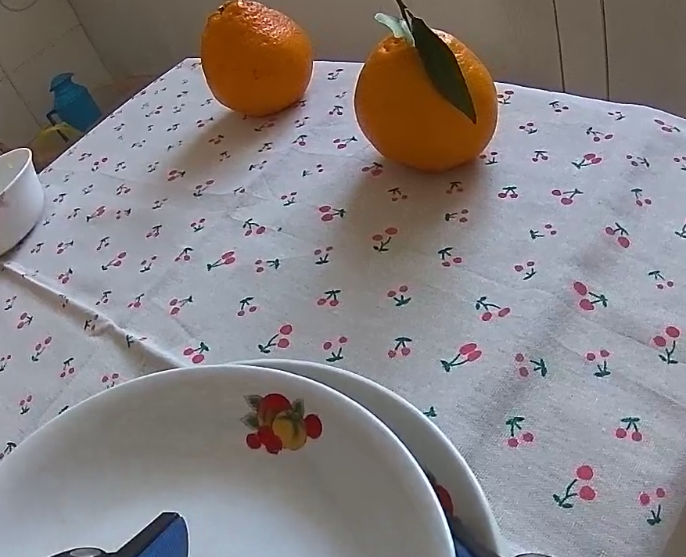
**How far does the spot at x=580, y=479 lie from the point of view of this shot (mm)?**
185 mm

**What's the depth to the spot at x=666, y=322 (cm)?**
22.2 cm

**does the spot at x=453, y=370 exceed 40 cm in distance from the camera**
no

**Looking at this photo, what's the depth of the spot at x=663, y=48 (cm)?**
77.6 cm

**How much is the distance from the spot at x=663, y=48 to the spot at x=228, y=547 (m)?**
0.945 m

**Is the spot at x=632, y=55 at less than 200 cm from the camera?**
yes

